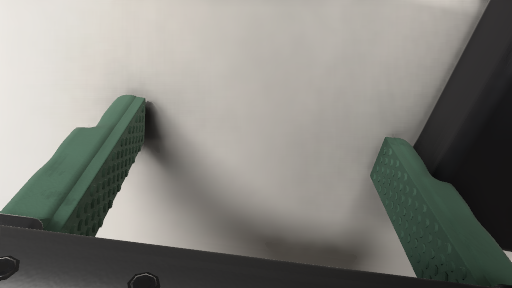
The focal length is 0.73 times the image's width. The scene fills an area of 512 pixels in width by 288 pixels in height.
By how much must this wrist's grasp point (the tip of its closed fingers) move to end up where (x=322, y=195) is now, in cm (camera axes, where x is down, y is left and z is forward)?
(2.6, -2.7, 1.9)

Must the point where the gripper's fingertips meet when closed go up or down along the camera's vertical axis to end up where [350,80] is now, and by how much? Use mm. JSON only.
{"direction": "up", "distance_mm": 22}

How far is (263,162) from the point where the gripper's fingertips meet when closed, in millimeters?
15

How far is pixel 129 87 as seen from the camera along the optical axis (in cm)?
14.7

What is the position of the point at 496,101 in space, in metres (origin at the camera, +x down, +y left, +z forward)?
(-0.013, -0.072, 0.112)

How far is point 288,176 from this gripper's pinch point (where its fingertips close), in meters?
0.02

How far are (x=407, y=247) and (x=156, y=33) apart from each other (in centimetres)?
11.3

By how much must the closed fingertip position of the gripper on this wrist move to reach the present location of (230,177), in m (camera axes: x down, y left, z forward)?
(0.017, 0.015, 0.016)

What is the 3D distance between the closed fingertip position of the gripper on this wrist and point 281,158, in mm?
14

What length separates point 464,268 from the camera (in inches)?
3.71

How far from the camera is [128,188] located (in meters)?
0.17

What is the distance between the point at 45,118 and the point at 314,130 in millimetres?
112

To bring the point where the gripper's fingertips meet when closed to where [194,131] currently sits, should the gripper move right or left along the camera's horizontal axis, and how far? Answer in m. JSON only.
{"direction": "left", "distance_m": 0.029}

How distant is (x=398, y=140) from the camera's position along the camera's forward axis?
0.15 m

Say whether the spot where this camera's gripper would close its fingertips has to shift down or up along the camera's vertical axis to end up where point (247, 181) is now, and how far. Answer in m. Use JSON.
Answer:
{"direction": "down", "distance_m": 0.019}

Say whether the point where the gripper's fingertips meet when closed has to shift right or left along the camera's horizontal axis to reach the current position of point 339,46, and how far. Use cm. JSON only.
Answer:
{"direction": "right", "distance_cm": 2.6}

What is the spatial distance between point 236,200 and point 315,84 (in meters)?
0.07

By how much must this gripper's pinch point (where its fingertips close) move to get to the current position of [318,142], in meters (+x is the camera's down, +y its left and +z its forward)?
(0.002, -0.022, 0.003)

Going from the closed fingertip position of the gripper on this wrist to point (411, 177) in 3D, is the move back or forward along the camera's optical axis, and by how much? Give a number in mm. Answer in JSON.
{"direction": "back", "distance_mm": 26}

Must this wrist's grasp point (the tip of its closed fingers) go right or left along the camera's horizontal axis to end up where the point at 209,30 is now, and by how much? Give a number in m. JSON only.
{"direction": "left", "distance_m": 0.020}
